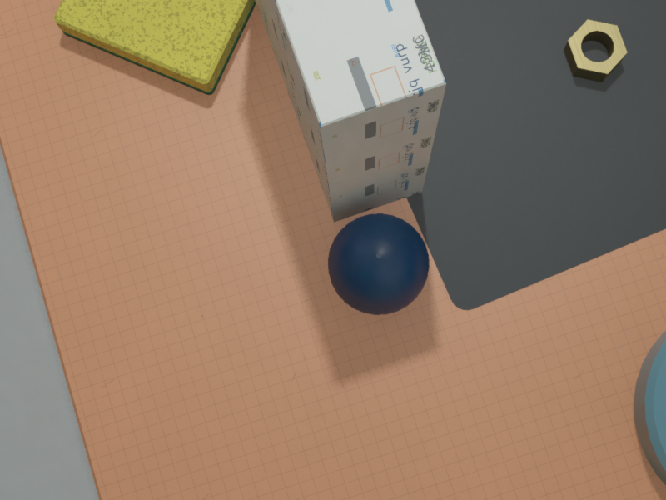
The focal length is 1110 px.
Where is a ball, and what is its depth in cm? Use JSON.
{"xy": [378, 263], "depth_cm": 62.6}
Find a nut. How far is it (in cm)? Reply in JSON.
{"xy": [598, 35], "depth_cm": 69.6}
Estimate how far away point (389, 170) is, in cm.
60.6
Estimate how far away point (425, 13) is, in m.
0.71
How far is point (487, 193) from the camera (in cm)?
69.1
